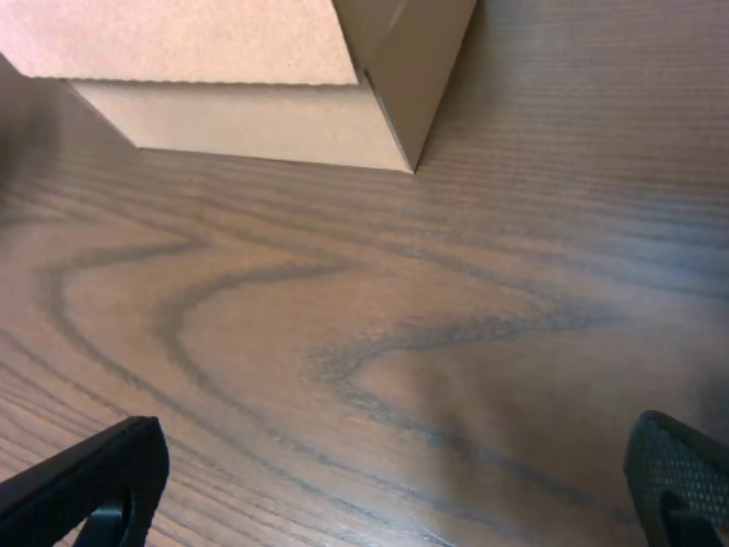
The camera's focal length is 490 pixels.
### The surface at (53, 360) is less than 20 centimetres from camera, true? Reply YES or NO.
NO

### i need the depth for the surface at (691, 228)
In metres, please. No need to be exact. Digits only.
0.17

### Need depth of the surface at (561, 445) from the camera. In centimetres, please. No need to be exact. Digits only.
16

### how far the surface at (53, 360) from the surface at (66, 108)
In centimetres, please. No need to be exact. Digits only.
21

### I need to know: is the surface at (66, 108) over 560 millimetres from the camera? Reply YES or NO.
NO

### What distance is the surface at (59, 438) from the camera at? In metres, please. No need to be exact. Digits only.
0.24

